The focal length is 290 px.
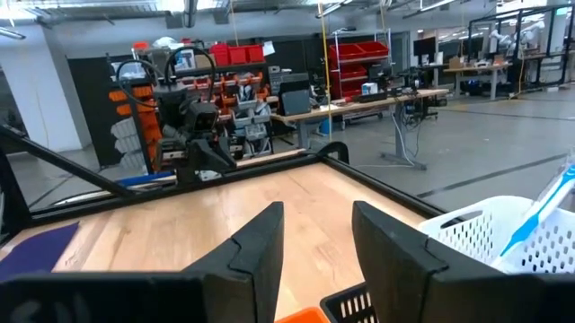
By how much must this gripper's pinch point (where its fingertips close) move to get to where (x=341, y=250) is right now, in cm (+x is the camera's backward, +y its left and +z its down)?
(-30.5, -6.5, 10.8)

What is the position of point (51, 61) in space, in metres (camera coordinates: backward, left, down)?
(-4.507, 3.724, -1.593)

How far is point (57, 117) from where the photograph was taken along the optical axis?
15.150 feet

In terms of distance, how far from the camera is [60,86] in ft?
14.99

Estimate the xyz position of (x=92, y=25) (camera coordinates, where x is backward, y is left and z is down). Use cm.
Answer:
(-463.6, 316.3, -221.9)

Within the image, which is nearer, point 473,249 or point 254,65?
point 473,249

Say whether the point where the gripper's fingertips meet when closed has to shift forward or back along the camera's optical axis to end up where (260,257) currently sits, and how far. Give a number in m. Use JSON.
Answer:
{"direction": "back", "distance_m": 0.045}

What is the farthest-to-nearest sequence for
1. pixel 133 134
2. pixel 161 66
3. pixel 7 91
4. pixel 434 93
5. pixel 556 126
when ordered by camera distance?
1. pixel 7 91
2. pixel 556 126
3. pixel 434 93
4. pixel 133 134
5. pixel 161 66

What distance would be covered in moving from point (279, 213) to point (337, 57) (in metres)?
5.18

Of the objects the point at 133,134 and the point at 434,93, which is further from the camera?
the point at 434,93

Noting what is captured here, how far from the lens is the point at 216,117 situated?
1.835ft

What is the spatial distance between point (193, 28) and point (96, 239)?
205.80 inches

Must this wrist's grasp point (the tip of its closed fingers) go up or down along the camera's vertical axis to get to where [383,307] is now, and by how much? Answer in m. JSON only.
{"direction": "down", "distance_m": 0.021}

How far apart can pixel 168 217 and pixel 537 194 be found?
266.6cm

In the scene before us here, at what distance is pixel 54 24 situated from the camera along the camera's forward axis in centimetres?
450.2

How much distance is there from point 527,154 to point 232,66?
9.960 feet

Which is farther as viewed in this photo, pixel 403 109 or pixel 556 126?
pixel 556 126

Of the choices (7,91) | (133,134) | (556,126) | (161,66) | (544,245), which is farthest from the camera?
(7,91)

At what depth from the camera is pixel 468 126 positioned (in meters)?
4.26

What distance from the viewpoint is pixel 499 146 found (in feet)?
10.76

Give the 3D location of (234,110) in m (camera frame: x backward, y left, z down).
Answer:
(-2.298, 0.433, -0.412)

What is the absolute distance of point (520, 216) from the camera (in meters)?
0.31

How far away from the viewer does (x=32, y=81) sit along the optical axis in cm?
445.8

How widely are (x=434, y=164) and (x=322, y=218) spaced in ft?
9.61

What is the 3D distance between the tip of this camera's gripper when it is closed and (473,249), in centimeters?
30.2

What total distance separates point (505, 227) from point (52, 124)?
19.477 ft

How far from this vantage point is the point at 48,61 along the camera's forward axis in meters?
4.49
